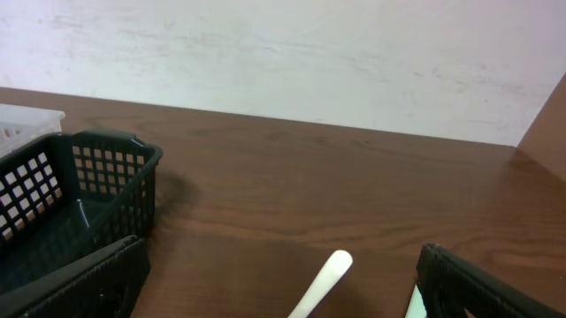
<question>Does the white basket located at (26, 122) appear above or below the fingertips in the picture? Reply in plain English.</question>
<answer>The white basket located at (26, 122) appears above the fingertips in the picture.</answer>
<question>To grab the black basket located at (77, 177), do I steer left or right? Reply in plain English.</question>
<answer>To center on the black basket located at (77, 177), the arm must translate left.</answer>
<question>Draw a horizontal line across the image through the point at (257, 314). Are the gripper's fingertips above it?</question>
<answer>Yes.</answer>
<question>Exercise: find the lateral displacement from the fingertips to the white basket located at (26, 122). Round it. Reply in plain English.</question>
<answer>To line the gripper up with the white basket located at (26, 122), it needs to move 12 in left.</answer>
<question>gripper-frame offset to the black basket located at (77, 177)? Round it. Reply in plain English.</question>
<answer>Measured from the fingertips in the gripper's own frame, the black basket located at (77, 177) lies 9 in left, 3 in down and 8 in forward.</answer>
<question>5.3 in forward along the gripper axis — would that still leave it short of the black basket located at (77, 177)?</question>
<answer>yes</answer>
